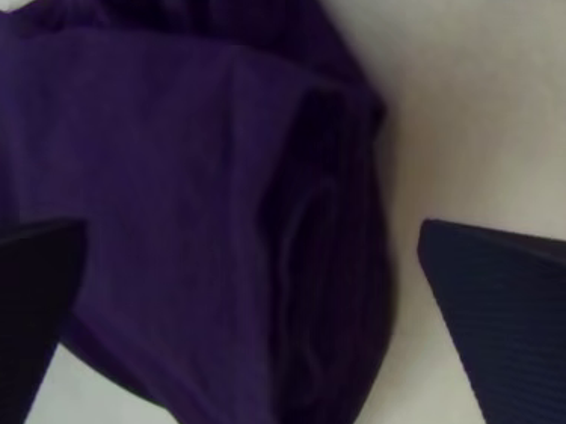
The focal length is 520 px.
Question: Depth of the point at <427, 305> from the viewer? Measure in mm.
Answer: 172 millimeters.

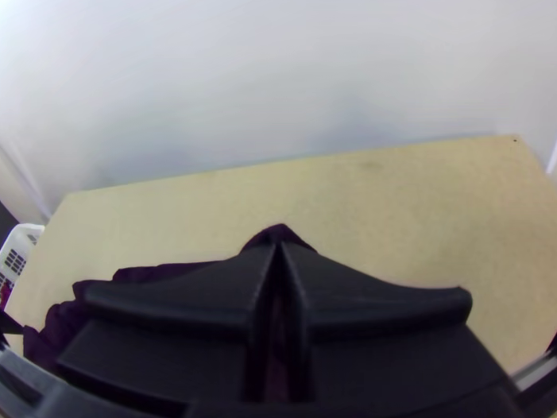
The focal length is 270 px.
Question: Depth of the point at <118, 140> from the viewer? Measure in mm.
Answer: 607 millimeters.

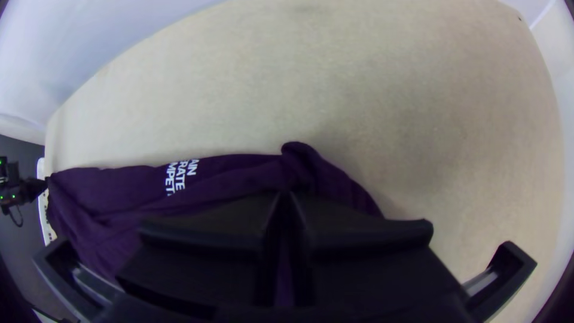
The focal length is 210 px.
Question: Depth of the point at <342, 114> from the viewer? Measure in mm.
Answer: 121 millimeters.

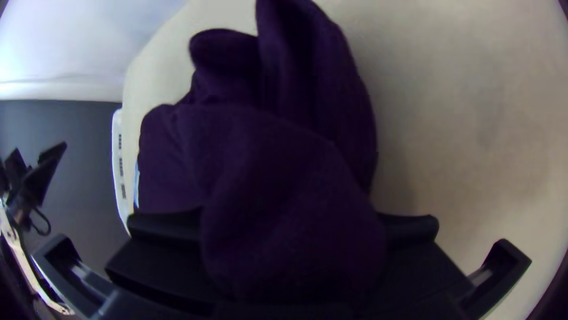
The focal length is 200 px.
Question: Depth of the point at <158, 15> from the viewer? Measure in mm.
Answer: 352 millimeters.

